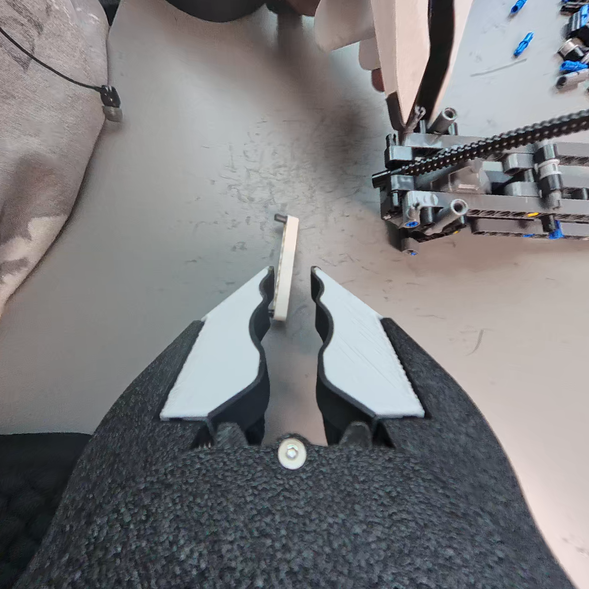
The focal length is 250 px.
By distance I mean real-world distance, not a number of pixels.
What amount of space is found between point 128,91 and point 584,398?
0.385 m

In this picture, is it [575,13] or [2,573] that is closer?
[2,573]

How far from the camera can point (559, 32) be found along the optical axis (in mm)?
189

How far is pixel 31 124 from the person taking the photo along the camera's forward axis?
15.0cm

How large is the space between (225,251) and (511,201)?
6.60 inches

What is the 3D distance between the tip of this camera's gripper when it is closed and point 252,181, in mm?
81

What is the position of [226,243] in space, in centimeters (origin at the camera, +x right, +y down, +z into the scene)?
(-4.9, -3.7, 17.6)

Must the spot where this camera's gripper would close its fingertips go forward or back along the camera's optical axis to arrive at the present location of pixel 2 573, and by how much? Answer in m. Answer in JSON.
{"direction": "back", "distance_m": 0.022}

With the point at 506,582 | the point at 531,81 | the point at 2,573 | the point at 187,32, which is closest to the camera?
the point at 506,582

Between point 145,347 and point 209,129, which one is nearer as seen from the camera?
point 145,347

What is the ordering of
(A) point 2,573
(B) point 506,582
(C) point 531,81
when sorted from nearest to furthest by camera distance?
(B) point 506,582 < (A) point 2,573 < (C) point 531,81

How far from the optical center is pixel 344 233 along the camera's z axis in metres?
0.173

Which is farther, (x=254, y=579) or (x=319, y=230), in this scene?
(x=319, y=230)

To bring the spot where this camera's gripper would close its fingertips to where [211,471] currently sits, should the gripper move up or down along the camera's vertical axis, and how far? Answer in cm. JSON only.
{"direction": "down", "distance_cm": 4.9}

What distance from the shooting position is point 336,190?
0.178m

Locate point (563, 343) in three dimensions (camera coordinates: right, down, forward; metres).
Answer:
(0.169, 0.031, 0.155)

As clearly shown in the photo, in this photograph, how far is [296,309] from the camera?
167 mm

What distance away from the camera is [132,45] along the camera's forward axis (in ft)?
0.671

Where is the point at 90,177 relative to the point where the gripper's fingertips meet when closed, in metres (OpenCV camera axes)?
(-0.155, -0.075, 0.035)

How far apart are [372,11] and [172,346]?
0.167 metres

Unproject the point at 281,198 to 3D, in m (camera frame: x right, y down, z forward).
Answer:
(-0.010, -0.070, 0.179)

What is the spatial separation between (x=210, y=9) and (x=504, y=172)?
0.824 feet

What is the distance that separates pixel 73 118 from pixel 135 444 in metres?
0.217

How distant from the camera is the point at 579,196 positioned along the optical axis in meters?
0.132

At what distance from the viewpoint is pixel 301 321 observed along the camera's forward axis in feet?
0.542

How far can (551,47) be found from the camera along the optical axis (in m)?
0.187

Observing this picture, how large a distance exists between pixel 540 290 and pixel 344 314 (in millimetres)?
154
